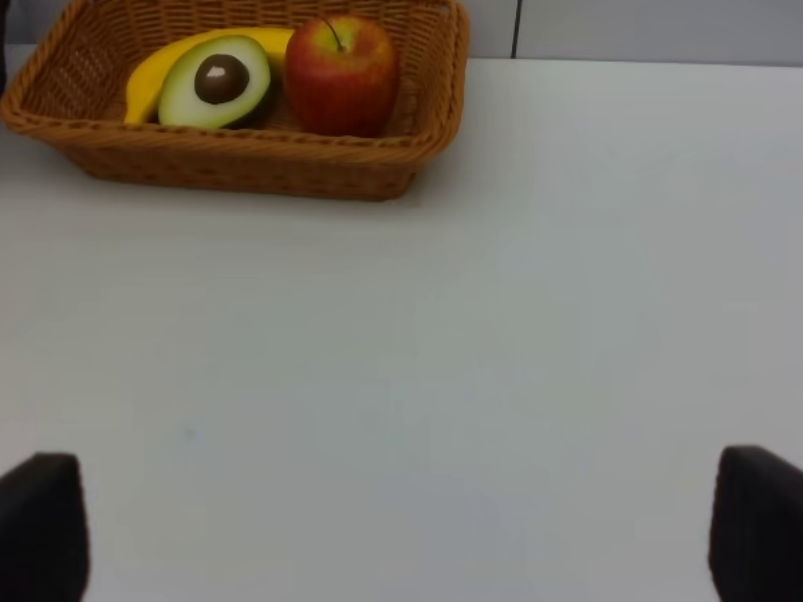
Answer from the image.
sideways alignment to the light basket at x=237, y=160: left 3.3 inches
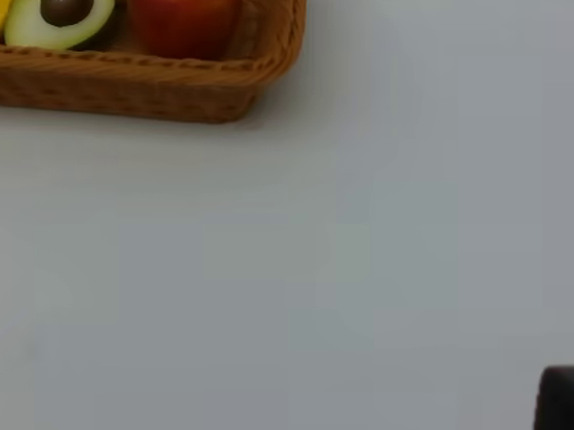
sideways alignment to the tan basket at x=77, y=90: left 3.0 inches
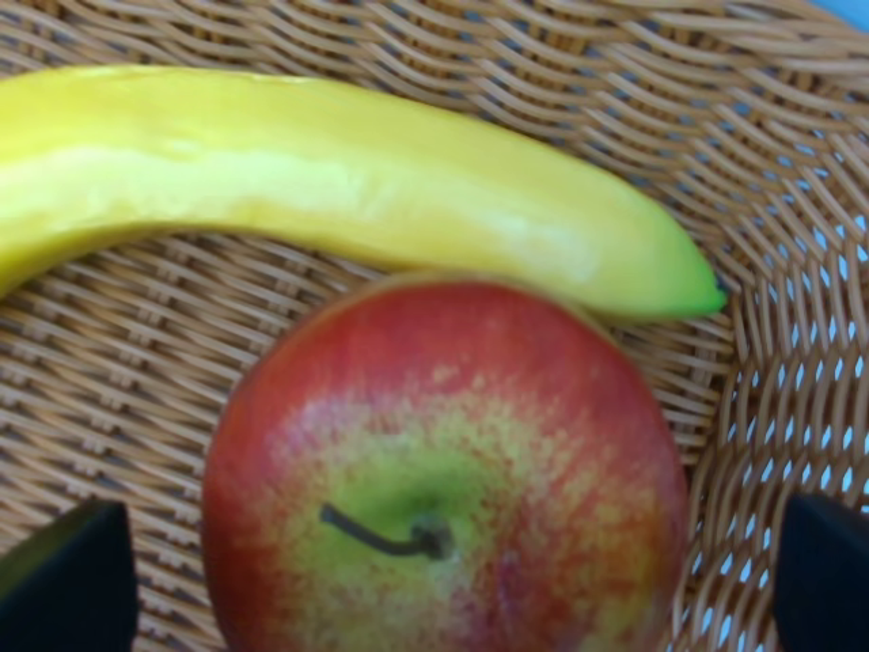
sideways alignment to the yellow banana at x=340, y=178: left 0.7 inches
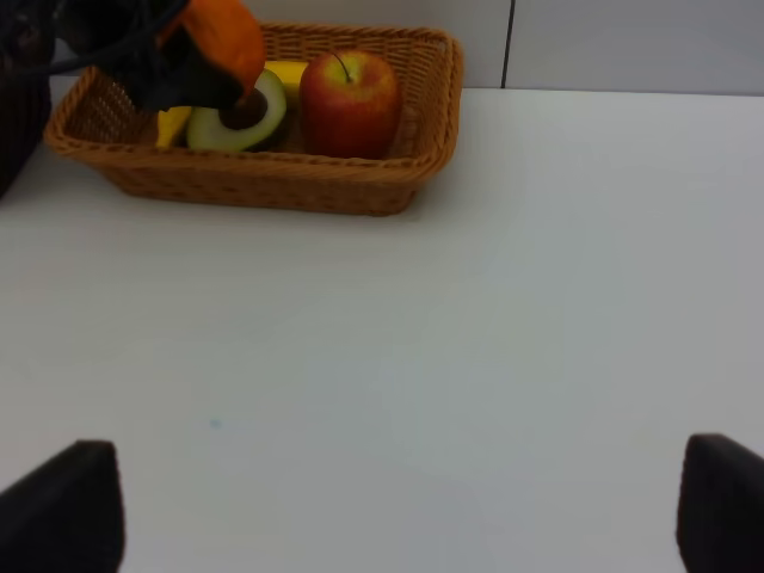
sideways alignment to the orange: left 3.7 inches
